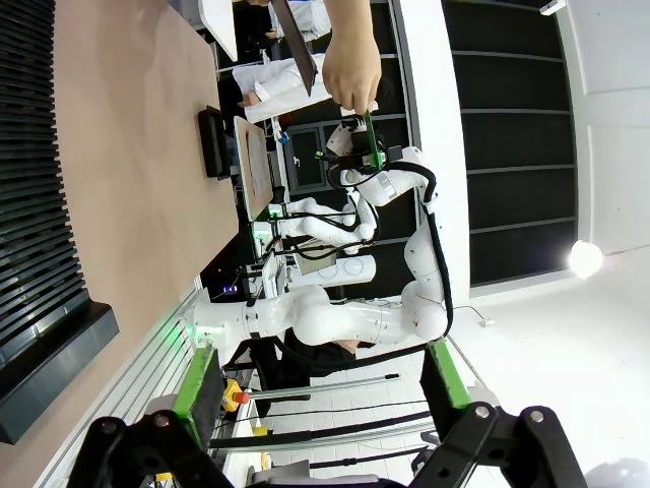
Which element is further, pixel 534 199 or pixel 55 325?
pixel 534 199

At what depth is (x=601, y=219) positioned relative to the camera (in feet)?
14.808

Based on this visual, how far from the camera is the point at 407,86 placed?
452.1 cm

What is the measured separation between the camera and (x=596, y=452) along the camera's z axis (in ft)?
6.654

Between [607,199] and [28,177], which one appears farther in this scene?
[607,199]

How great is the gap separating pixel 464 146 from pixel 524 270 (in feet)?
7.380

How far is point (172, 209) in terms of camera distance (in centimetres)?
61.6

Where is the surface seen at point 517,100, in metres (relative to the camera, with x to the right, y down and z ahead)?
(2.830, -2.190, 4.579)

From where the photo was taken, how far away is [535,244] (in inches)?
205.18

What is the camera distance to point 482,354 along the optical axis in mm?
3842

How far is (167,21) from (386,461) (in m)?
3.335

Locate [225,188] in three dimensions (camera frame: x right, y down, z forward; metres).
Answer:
(-0.284, -0.175, 1.024)

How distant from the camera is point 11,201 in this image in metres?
0.208

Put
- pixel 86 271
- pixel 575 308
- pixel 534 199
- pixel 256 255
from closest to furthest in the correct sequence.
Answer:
pixel 86 271 → pixel 256 255 → pixel 575 308 → pixel 534 199

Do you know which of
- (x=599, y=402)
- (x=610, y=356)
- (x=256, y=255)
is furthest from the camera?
(x=610, y=356)

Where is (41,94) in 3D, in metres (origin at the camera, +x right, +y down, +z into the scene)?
(-0.257, -0.141, 0.240)

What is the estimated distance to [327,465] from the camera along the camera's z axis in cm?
136.1

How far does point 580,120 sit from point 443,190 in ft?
8.843

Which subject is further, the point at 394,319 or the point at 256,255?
the point at 256,255

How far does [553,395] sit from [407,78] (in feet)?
13.601

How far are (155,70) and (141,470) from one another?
0.659 m

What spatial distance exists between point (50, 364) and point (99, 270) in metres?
0.178

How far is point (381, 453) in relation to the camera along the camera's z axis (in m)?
2.889
